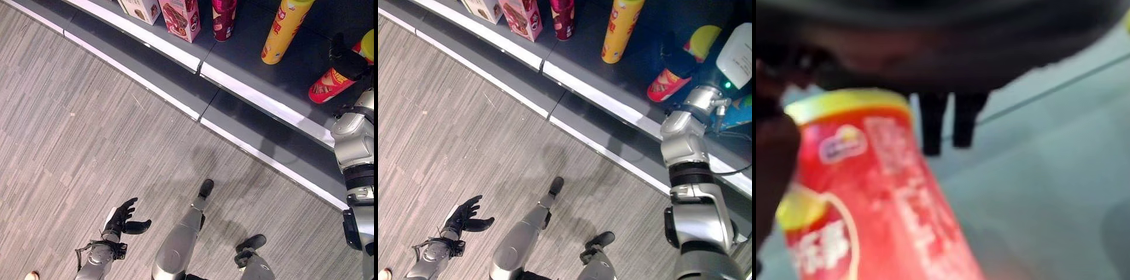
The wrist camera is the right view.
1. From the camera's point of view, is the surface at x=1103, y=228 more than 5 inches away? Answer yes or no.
Yes
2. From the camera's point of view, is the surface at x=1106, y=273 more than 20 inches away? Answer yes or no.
No
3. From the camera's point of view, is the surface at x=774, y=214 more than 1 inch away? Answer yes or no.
Yes
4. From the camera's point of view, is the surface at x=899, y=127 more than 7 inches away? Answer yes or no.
No
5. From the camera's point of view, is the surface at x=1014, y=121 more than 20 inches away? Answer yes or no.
No
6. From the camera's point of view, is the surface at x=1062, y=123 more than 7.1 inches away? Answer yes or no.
Yes
